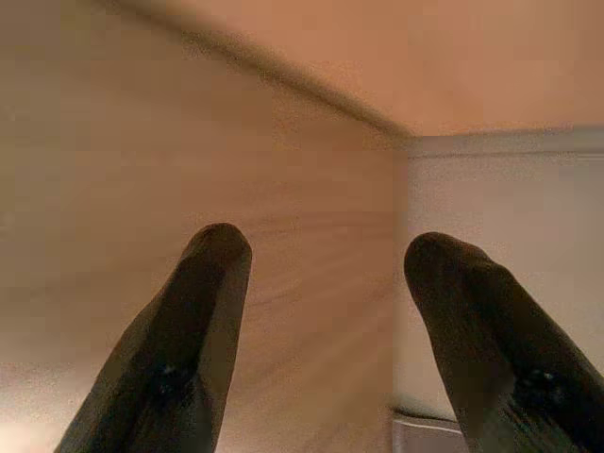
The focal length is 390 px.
What is the distance between the camera and the spot at pixel (190,340)?

6.0 cm

Give the 3D distance separating the spot at pixel (322,272) and the spot at pixel (420,287).

34.2 cm

So how far away from us is the spot at pixel (471,66) in this picture?

30.0 cm

is the spot at pixel (322,272) closer than 100 cm to the camera
Return a boolean.

True

What's the z-distance of the spot at pixel (273,90) from the camera?

31.3 cm

In this picture, how far from the camera is the spot at pixel (420,287)?

9.9 cm

Please report the distance between the lens and the spot at pixel (338,102).

40.5 cm

